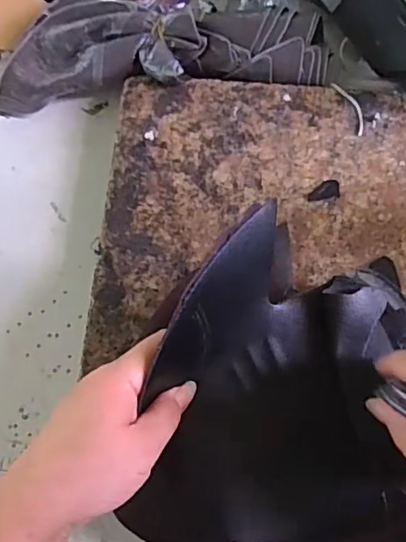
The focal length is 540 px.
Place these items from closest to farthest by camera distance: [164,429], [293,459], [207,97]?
[164,429], [293,459], [207,97]

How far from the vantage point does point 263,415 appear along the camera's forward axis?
324 millimetres

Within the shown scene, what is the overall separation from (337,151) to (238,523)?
26.5cm

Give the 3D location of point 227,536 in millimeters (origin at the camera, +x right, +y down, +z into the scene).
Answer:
(14, 159, 305)

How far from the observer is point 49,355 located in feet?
1.329

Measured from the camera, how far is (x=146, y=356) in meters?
0.289

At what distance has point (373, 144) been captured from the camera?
39.3 centimetres

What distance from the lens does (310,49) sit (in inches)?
16.09

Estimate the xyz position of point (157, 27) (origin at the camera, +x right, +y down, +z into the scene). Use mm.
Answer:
(-32, -180, 432)

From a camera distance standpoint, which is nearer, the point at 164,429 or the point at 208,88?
the point at 164,429

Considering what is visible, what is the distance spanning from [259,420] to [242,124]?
0.712ft

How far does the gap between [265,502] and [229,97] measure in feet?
0.949

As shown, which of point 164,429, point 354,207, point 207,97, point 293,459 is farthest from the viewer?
point 207,97

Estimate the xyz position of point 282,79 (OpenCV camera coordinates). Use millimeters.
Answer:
(60, -140, 414)

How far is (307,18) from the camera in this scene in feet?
1.352

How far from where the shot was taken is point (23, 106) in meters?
0.459

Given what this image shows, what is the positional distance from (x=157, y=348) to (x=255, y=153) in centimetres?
18.2

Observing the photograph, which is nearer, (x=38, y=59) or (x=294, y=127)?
(x=294, y=127)

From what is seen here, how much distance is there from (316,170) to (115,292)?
0.168 meters

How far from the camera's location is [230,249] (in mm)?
297

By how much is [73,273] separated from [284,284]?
0.165 metres

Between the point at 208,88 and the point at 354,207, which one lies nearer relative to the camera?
the point at 354,207

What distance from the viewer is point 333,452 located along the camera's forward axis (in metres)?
0.315
